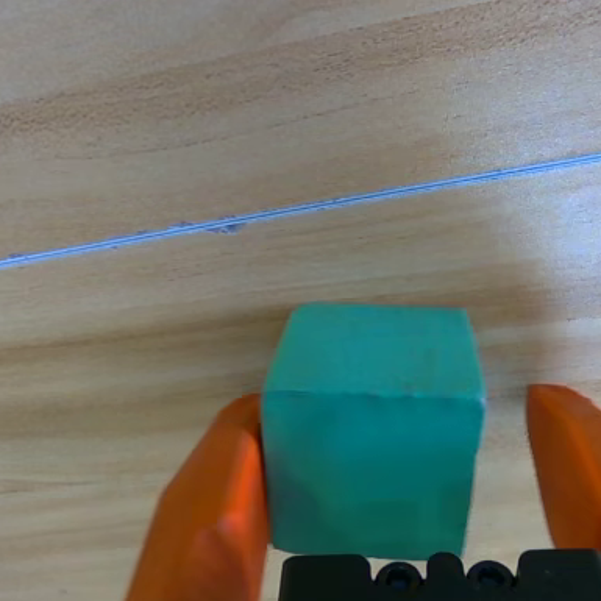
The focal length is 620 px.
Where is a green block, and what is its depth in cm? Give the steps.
Position in the image: (375, 389)
Endpoints: (262, 427), (479, 434)
Size in the image = √((479 − 262)² + (434 − 427)²) = 217 px
Physical size ≈ 3.9 cm
Distance from the camera = focal length × physical size / size in the image = 620 × 3.9 / 217 = 11.1 cm
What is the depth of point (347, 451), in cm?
11.3
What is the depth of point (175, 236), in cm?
13.8
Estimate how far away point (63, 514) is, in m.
0.182
